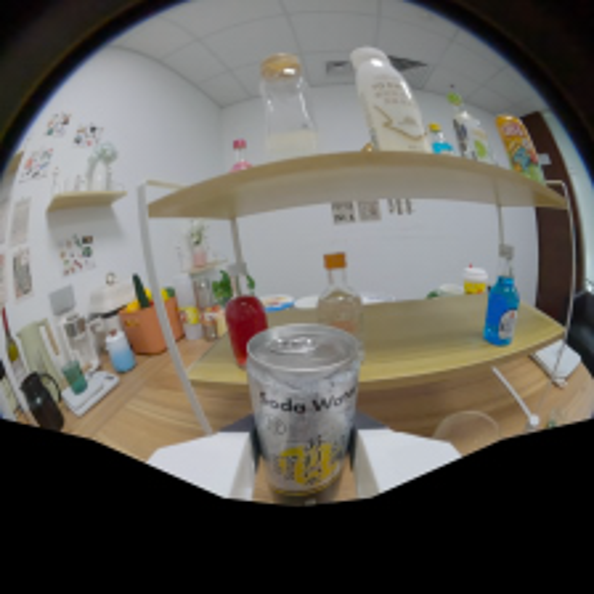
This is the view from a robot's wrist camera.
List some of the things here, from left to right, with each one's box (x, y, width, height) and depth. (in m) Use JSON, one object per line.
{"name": "light blue bottle", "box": [106, 329, 29, 45], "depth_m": 0.488}
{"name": "orange storage box", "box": [119, 297, 64, 58], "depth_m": 0.568}
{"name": "white plastic bottle", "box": [175, 273, 27, 66], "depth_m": 0.653}
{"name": "green plant", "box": [188, 220, 19, 27], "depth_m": 1.311}
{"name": "red liquid bottle", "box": [225, 263, 43, 106], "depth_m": 0.198}
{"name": "clear glass bottle", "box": [318, 252, 45, 109], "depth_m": 0.178}
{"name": "clear glass bottle", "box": [430, 122, 23, 34], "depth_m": 0.204}

